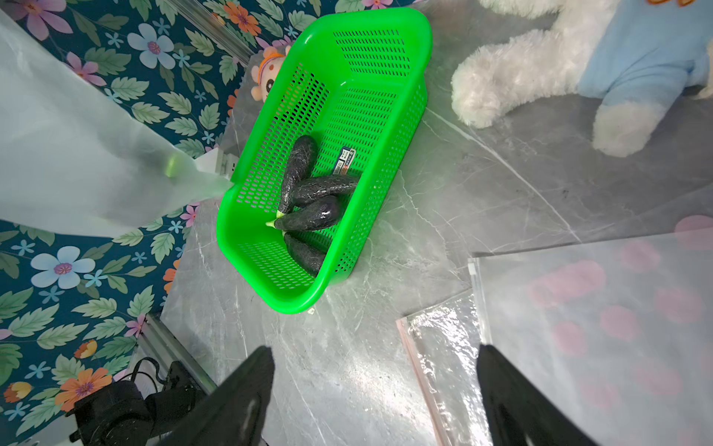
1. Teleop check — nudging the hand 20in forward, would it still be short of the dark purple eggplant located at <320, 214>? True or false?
False
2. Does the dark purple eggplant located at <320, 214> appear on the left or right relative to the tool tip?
The dark purple eggplant located at <320, 214>? left.
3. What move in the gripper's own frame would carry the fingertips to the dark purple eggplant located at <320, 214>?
It's 2.8in to the left, 2.9in down and 10.6in forward in the gripper's frame.
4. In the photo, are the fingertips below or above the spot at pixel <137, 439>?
In the photo, the fingertips are above the spot at pixel <137, 439>.
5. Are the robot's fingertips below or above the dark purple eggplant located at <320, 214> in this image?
In the image, the robot's fingertips are below the dark purple eggplant located at <320, 214>.
